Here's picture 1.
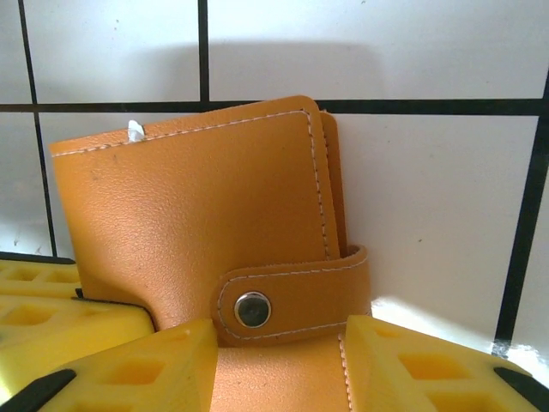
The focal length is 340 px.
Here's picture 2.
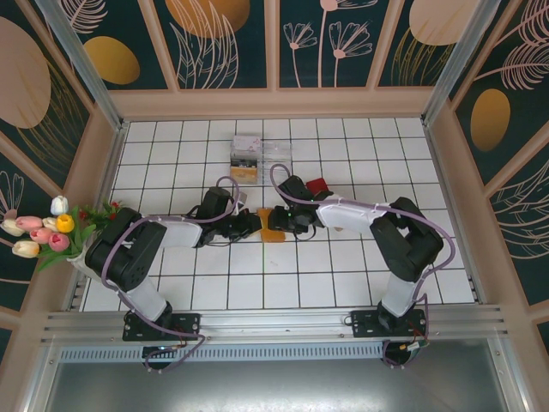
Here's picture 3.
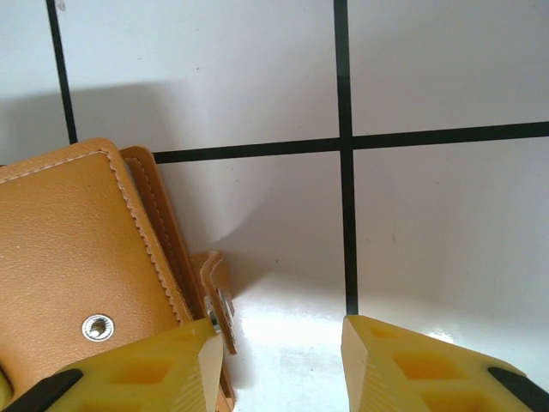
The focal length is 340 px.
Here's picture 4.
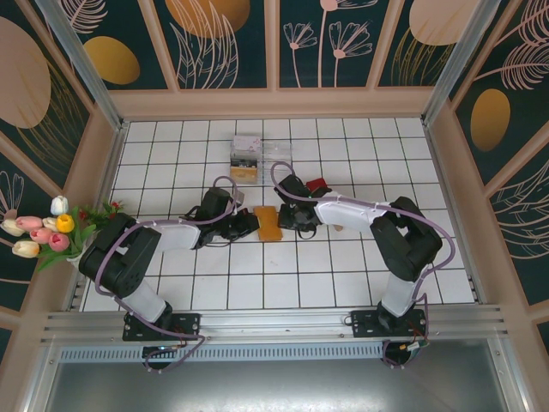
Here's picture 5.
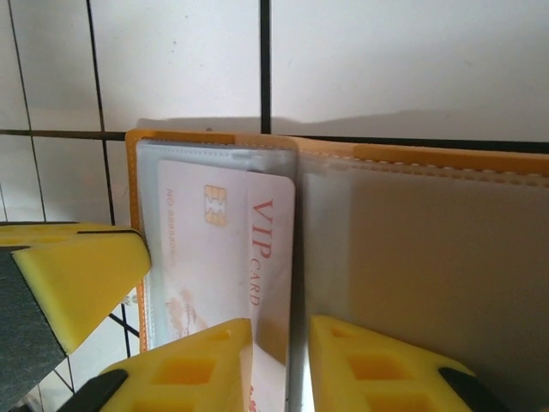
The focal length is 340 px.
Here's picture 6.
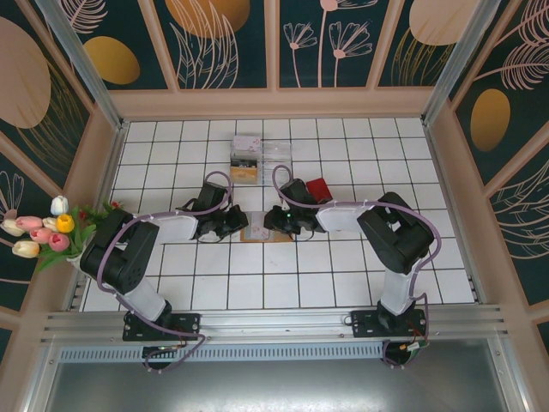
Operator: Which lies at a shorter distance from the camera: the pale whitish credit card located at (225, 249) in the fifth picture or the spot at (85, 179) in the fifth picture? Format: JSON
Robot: {"result": "pale whitish credit card located at (225, 249) in the fifth picture"}
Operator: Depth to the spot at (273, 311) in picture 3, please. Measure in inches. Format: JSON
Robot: {"result_in": 4.6}
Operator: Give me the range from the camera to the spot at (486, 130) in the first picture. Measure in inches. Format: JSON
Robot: {"result_in": 3.4}
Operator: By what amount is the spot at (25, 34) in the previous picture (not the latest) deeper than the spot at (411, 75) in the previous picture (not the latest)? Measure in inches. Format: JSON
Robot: {"result_in": 4.9}
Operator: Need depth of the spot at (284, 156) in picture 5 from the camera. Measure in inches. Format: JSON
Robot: {"result_in": 3.4}
